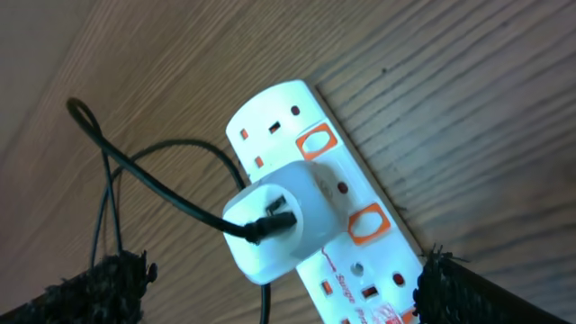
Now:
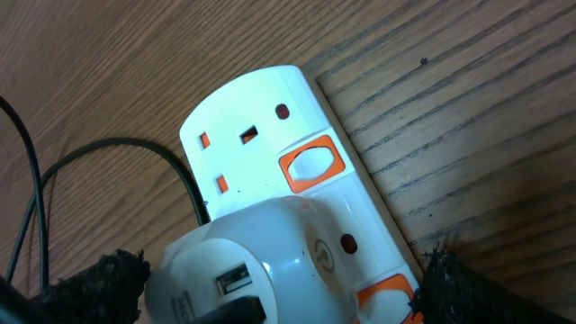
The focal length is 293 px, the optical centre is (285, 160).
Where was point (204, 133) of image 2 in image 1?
[244, 129]
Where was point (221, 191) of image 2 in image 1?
[259, 166]
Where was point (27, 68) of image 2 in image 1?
[88, 93]
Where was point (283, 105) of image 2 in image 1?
[296, 106]
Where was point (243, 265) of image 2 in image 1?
[281, 195]
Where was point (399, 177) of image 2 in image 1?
[374, 147]
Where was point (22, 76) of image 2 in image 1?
[85, 100]
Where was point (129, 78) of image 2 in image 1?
[176, 95]
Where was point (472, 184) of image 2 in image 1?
[418, 146]
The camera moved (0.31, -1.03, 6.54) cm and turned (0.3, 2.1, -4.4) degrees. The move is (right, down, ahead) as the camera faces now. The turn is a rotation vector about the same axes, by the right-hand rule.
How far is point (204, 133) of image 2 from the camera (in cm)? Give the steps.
Same point in image 1: (244, 129)
Lens distortion: small
With the camera's turn undone = (244, 129) rotated by (-0.3, -2.1, 4.4) degrees = (235, 127)
Disparity in x = 235 - 204 = 31 px
Pixels from centre = 235 - 285 = -50 px
Depth = (focal length * move right - pixels from centre * move ahead) / disparity = (293 * 0.31 - (-50) * 6.54) / 31 = (90.83 - (-327)) / 31 = 417.83 / 31 = 13.5 cm
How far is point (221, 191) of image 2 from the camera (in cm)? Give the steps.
Same point in image 1: (259, 166)
Lens distortion: small
With the camera's turn undone = (259, 166) rotated by (-0.3, -2.1, 4.4) degrees = (248, 165)
Disparity in x = 248 - 221 = 27 px
Pixels from centre = 248 - 285 = -37 px
Depth = (focal length * move right - pixels from centre * move ahead) / disparity = (293 * 0.31 - (-37) * 6.54) / 27 = (90.83 - (-241.98)) / 27 = 332.81 / 27 = 12.3 cm
